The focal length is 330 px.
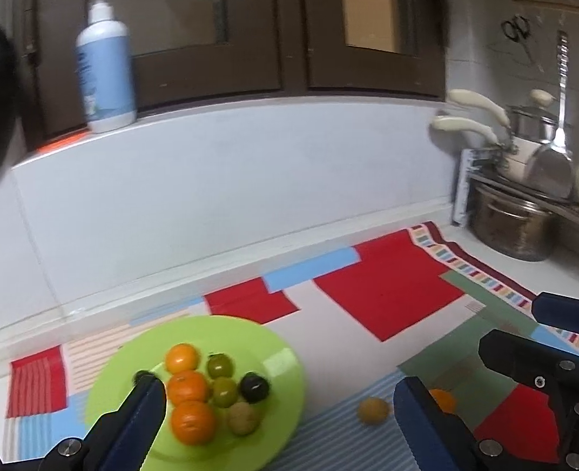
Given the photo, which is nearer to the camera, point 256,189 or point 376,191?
point 256,189

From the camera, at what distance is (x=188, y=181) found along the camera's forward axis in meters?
0.380

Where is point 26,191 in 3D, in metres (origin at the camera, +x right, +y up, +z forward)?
(-0.286, 0.063, 0.280)

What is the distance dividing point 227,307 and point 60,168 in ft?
0.874

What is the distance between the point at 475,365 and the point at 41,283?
1.702 feet

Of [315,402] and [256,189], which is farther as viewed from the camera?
[256,189]

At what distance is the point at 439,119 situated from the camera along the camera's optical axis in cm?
51.2

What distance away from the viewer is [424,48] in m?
0.556

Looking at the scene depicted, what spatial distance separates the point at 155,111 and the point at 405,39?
0.483m

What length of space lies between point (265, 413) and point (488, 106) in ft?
1.864

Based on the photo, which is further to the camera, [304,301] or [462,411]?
[304,301]

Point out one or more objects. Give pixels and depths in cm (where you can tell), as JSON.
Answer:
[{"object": "loose orange", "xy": [443, 400]}, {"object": "small yellow-brown fruit", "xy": [373, 411], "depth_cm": 24.7}, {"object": "green plate", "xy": [273, 357], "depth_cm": 31.8}]

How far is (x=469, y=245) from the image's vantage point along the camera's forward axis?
1.845 ft

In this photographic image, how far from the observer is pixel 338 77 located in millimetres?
496

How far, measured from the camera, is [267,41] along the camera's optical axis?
42.4 centimetres

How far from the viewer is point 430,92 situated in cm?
60.3

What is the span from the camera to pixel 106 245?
0.352 metres

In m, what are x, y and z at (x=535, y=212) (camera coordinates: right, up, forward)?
(0.425, 0.059, 0.461)
